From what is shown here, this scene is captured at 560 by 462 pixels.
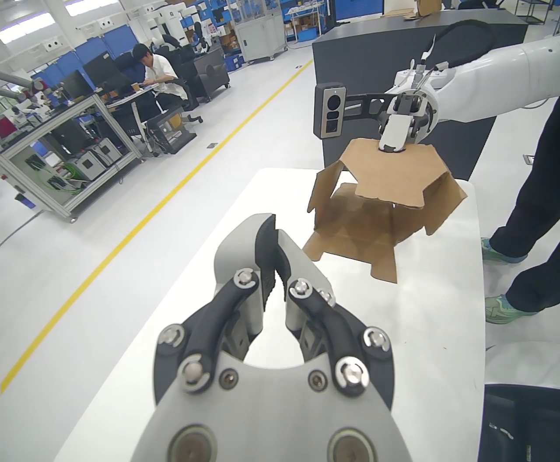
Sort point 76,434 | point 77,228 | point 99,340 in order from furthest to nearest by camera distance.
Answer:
point 77,228 → point 99,340 → point 76,434

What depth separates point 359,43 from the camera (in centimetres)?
76.4

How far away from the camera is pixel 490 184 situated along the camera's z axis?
123.4 cm

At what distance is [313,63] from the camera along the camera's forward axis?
3854 millimetres

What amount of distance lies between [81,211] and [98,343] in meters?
1.933

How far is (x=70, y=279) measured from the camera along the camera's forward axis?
1.643m

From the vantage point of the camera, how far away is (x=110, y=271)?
1.582 meters

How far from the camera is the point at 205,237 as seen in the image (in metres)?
1.541

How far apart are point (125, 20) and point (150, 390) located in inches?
323.22

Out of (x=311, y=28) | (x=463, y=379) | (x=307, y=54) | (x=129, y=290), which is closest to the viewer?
(x=463, y=379)

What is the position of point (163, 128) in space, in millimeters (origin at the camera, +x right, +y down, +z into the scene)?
(-1397, -1340, 2610)

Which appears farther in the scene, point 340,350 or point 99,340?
point 99,340

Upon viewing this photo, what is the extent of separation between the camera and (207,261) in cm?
52.9

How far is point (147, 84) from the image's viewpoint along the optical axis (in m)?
2.519

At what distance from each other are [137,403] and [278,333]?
0.948ft

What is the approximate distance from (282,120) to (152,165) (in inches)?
69.37

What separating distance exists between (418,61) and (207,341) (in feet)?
3.570

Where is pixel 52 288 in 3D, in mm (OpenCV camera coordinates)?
(-1868, 467, 1640)

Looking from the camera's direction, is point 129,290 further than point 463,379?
Yes

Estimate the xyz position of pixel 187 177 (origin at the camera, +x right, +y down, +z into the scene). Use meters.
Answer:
(-0.904, -0.592, 2.205)

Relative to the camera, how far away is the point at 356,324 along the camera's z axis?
80 millimetres

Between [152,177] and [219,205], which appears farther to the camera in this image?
[152,177]

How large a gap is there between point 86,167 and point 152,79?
1.416 m
